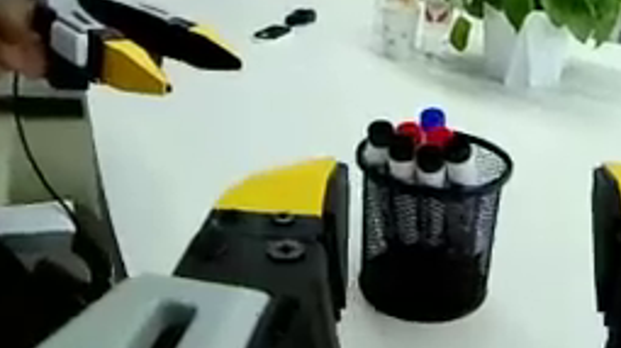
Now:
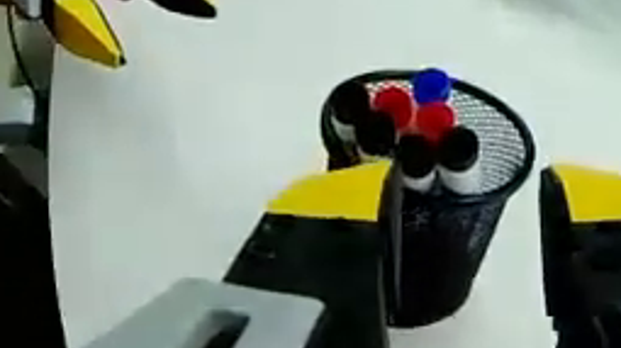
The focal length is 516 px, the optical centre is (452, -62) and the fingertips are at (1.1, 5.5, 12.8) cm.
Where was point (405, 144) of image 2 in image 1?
[421, 151]
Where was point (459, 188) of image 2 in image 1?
[462, 180]
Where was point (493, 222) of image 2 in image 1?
[493, 216]
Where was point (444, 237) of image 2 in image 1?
[451, 230]
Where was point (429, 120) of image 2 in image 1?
[435, 137]
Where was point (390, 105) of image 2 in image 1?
[408, 132]
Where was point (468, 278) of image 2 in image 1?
[481, 275]
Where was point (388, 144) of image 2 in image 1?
[410, 154]
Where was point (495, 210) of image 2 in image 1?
[493, 202]
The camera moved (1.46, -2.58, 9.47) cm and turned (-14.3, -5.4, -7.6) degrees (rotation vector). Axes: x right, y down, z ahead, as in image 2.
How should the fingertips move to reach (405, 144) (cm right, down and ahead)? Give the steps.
In image 1: (421, 151)
Lens distortion: noticeable, but triangulation still works here
With the camera's turn undone = (421, 151) rotated by (14.3, 5.4, 7.6) degrees = (452, 9)
Parallax in y = 9 − 144 = -135 px
Pixels from centre = 9 − (-62) = 71 px
Depth = (focal length × move down − pixels from centre × move ahead) ÷ parallax = (516 × (-2.58) − 71 × 9.47) ÷ (-135) = (-1331.28 − 672.37) ÷ (-135) = -2003.65 ÷ (-135) = 14.8 cm
Right of the camera ≈ -1.4 cm
Down from the camera ≈ 6.3 cm
From the fingertips = (right, down, depth) − fingertips = (-1.4, 6.3, 14.8) − (1.1, 5.5, 12.8) = (-2.5, 0.8, 2.0) cm
Between the fingers? no
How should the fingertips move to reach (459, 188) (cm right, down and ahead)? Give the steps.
In image 1: (462, 180)
Lens distortion: noticeable, but triangulation still works here
With the camera's turn undone = (462, 180) rotated by (14.3, 5.4, 7.6) degrees = (487, 40)
Parallax in y = 40 − 188 = -148 px
Pixels from centre = 40 − (-62) = 102 px
Depth = (focal length × move down − pixels from centre × move ahead) ÷ parallax = (516 × (-2.58) − 102 × 9.47) ÷ (-148) = (-1331.28 − 965.94) ÷ (-148) = -2297.22 ÷ (-148) = 15.5 cm
Right of the camera ≈ 0.2 cm
Down from the camera ≈ 8.2 cm
From the fingertips = (right, down, depth) − fingertips = (0.2, 8.2, 15.5) − (1.1, 5.5, 12.8) = (-0.9, 2.7, 2.7) cm
Between the fingers? no
